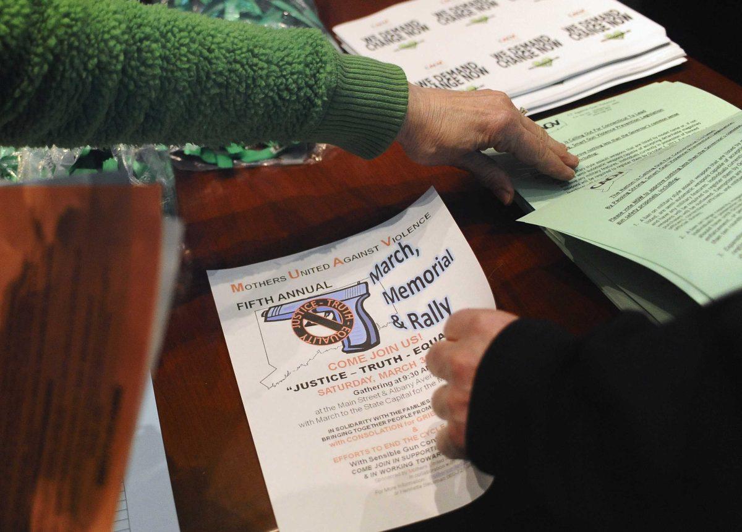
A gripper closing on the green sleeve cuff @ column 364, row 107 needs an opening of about 88 mm.
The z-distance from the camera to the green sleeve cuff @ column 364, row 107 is 805 mm.
